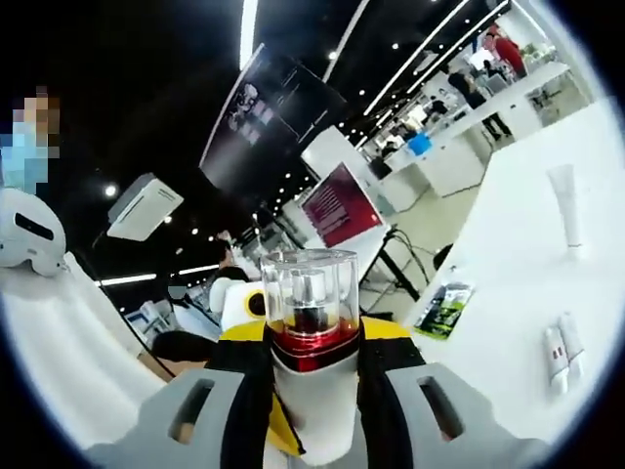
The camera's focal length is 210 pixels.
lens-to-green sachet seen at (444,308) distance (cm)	38
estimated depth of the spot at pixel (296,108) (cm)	51
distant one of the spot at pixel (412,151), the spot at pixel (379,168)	spot at pixel (379,168)
